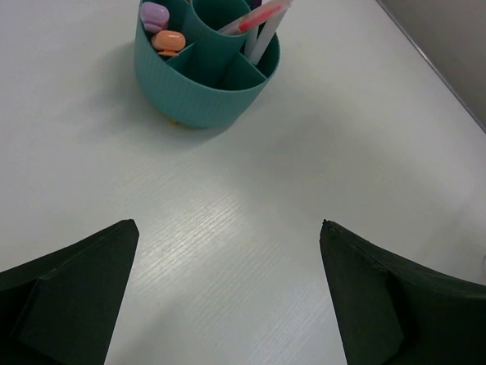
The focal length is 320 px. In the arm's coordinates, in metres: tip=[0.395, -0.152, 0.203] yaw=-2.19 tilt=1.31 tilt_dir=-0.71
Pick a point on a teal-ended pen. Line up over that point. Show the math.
Teal-ended pen: pixel (268, 31)
Where the gripper would land: (167, 283)
Gap right in the picture ≈ 0.062 m
Gap up in the picture ≈ 0.231 m
Picture right, in the arm's axes = (cos(yaw), sin(yaw)) = (cos(-2.19), sin(-2.19)) = (-0.580, -0.814)
Picture up, in the arm's axes = (-sin(yaw), cos(yaw)) = (0.814, -0.580)
Move = gap right × picture right + gap up × picture up = 0.062 × (-0.580, -0.814) + 0.231 × (0.814, -0.580) = (0.152, -0.184) m
New position = tip + move = (0.395, -0.152) + (0.152, -0.184) = (0.547, -0.336) m
Distance to move = √(0.152² + (-0.184)²) = 0.239 m
Lined up to begin with (within 0.02 m)? 0.239 ≥ 0.02, so no
